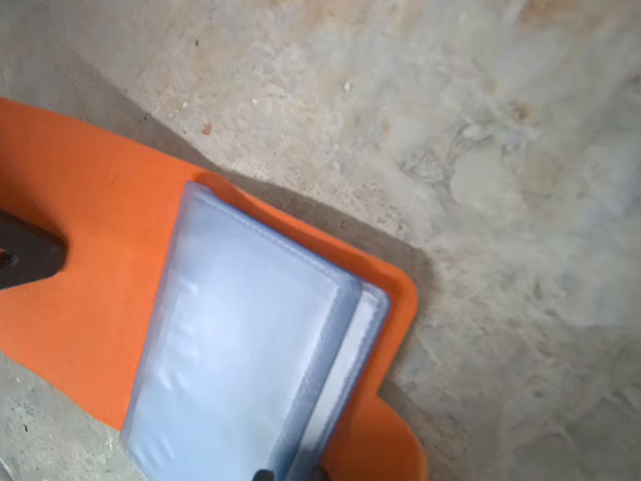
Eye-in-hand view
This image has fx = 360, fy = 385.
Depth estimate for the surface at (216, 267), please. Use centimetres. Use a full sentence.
The distance from the camera to the surface at (216, 267) is 10.0 centimetres.
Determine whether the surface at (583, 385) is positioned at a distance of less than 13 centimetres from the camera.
yes
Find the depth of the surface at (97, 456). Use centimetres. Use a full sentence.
The surface at (97, 456) is at a depth of 14.6 centimetres.
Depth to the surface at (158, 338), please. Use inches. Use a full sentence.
In camera coordinates, the surface at (158, 338) has a depth of 4.4 inches.
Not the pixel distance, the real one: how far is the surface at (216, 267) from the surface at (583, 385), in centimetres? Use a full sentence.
The direct distance between the surface at (216, 267) and the surface at (583, 385) works out to 9.0 centimetres.
